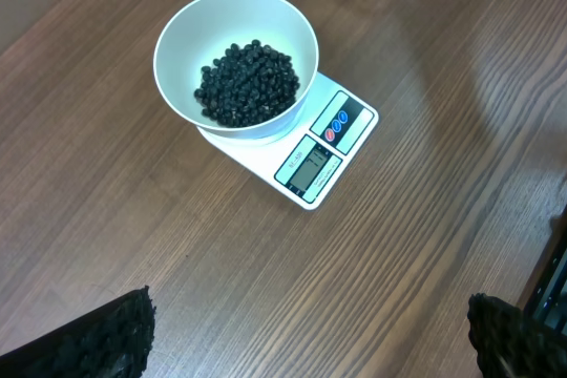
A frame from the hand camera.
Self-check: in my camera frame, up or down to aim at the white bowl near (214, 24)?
up
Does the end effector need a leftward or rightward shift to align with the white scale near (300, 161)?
left
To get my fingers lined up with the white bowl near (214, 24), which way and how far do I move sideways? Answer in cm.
left: 12.0
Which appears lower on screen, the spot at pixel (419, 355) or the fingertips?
the spot at pixel (419, 355)
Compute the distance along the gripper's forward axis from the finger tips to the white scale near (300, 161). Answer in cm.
30.6
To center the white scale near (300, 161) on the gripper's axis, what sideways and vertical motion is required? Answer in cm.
left: 2.2 / down: 7.4
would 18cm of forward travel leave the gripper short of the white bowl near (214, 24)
yes
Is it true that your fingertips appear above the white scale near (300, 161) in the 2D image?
no
